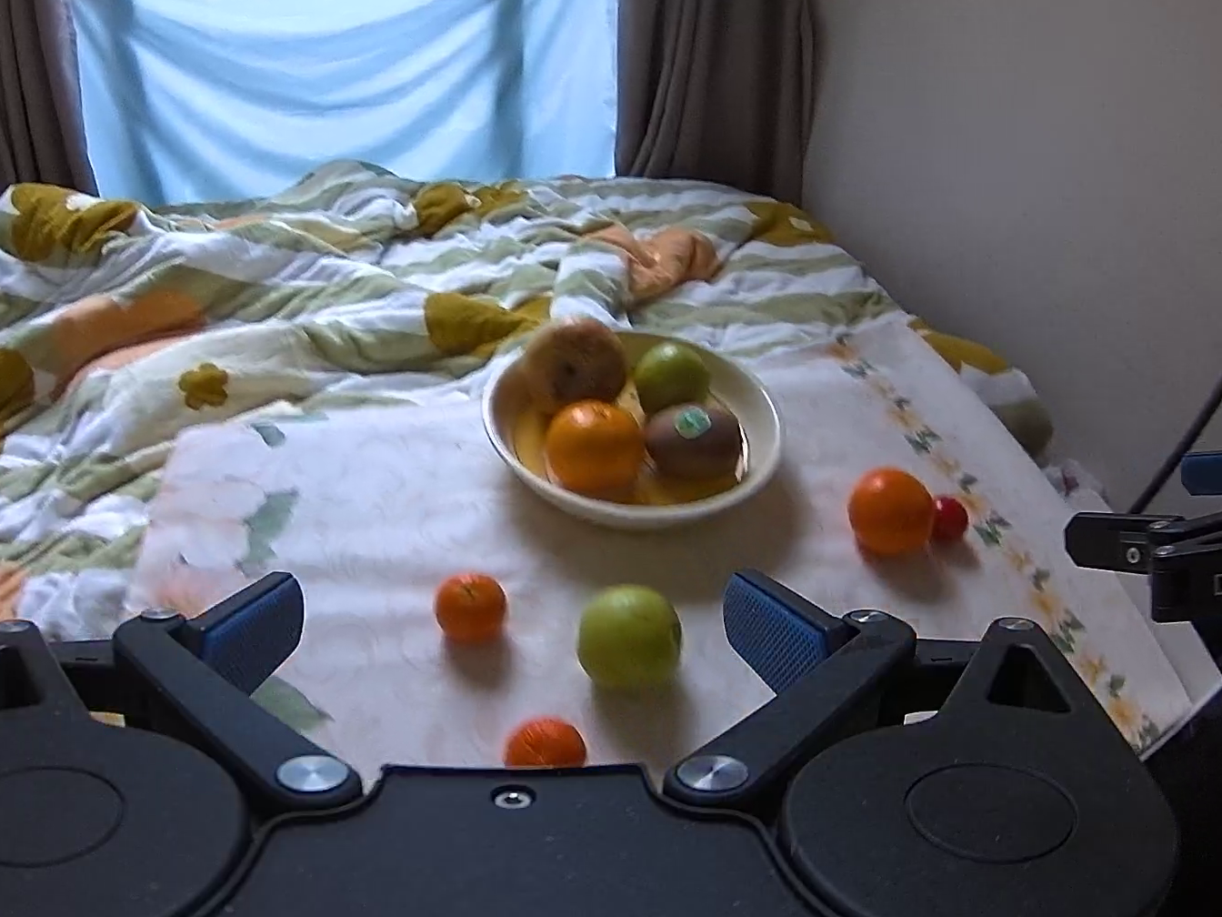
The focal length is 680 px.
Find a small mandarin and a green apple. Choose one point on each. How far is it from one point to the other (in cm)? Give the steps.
Small mandarin: pixel (472, 604), depth ≈ 32.1 cm
Green apple: pixel (631, 634), depth ≈ 29.0 cm
Offset across the image ≈ 7.3 cm
Depth offset = 32.1 - 29.0 = 3.1 cm
Total distance = sqrt(offset across the image^2 + depth offset^2) = sqrt(7.3^2 + 3.1^2) = 7.9 cm
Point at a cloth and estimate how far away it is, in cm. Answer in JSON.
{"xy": [349, 482], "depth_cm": 42.5}
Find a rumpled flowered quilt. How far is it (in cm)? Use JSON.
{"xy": [147, 336], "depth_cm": 85.4}
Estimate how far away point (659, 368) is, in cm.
44.0
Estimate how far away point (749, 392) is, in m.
0.45
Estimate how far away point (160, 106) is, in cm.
131.6
